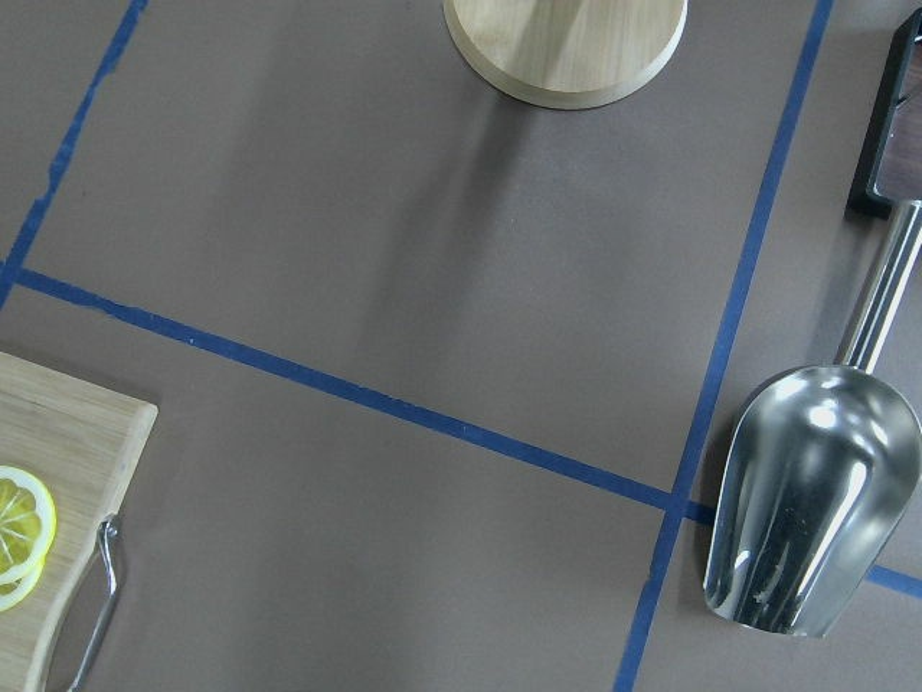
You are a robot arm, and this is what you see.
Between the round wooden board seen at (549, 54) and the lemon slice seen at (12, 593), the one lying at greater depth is the round wooden board.
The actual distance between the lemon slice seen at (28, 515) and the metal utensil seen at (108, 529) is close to 1.5 inches.
